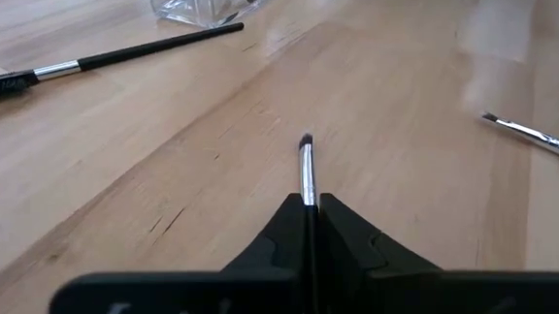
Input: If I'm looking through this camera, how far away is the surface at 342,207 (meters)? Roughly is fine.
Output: 0.09 m
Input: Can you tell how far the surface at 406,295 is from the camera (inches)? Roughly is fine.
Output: 2 in
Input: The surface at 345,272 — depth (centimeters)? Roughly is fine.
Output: 7 cm
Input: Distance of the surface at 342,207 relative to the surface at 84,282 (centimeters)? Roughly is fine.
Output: 7 cm
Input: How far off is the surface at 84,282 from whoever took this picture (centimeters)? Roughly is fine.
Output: 4 cm
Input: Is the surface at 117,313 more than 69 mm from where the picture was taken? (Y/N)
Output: N
